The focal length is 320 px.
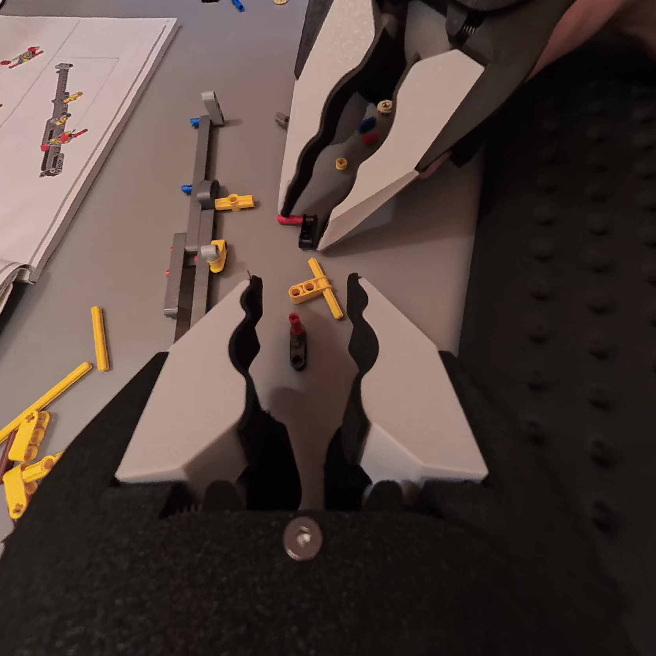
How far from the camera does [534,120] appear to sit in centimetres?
19.1

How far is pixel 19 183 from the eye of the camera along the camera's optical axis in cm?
20.3

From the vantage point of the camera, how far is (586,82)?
200 mm

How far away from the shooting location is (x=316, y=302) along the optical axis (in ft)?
0.57

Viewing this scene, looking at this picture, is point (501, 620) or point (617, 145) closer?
point (501, 620)

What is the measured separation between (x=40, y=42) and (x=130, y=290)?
0.963 ft

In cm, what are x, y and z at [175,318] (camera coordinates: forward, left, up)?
(17.2, 8.6, 0.6)

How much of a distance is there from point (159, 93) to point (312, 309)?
23.0 cm

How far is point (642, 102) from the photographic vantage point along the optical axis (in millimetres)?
192

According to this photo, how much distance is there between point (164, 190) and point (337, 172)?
11.7cm

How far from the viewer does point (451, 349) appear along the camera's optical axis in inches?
6.47

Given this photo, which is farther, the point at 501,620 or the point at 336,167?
the point at 336,167

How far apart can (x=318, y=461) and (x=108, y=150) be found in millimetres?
257

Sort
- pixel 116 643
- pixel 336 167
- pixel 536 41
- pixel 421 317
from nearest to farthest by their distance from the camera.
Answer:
1. pixel 116 643
2. pixel 536 41
3. pixel 421 317
4. pixel 336 167

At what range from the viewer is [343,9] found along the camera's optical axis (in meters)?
0.13

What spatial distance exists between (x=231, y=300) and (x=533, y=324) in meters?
0.13

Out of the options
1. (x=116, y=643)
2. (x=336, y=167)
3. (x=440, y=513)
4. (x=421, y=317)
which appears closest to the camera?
(x=116, y=643)

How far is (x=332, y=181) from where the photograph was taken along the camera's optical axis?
20.4 cm

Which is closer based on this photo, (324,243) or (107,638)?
(107,638)

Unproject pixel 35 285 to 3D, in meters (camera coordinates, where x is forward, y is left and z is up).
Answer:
(0.181, 0.179, 0.027)

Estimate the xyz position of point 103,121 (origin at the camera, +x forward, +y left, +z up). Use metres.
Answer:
(0.225, 0.172, 0.158)

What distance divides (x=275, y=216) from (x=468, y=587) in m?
0.19

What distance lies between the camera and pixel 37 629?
1.62 inches
